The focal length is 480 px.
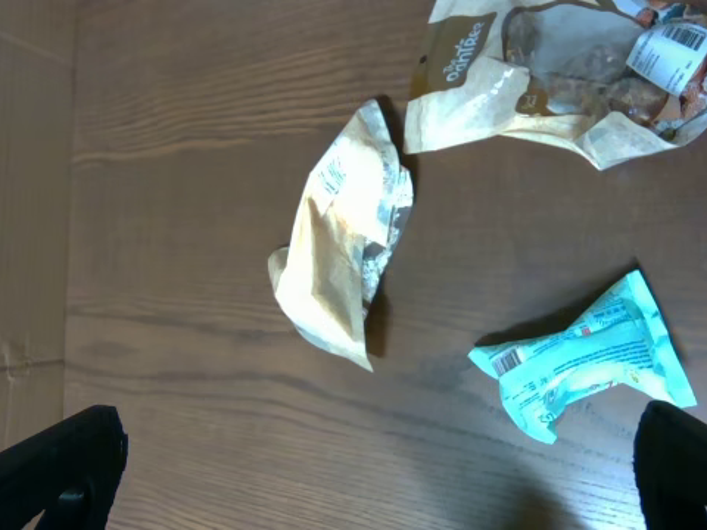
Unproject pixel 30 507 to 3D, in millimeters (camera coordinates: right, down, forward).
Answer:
(-47, 35, 68)

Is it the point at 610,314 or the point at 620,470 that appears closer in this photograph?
the point at 610,314

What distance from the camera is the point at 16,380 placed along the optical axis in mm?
571

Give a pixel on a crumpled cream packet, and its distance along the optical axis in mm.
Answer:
[346, 234], 400 mm

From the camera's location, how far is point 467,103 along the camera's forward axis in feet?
1.127

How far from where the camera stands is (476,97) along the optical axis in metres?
0.340

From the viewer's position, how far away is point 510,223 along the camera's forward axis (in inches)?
14.45

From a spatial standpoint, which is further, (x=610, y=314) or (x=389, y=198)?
(x=389, y=198)

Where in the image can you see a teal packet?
(582, 361)

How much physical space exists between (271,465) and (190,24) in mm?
478

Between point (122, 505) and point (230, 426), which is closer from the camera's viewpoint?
point (230, 426)

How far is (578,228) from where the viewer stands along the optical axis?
34.6 centimetres

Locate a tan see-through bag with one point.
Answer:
(582,66)

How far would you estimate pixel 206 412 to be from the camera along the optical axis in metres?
0.498

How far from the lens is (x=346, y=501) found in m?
0.422

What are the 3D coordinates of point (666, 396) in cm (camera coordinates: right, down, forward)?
(19.2, 8.1, 29.2)

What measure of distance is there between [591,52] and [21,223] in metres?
0.622

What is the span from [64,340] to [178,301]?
0.701 feet

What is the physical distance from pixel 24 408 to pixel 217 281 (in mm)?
317

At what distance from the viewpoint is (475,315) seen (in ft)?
1.237
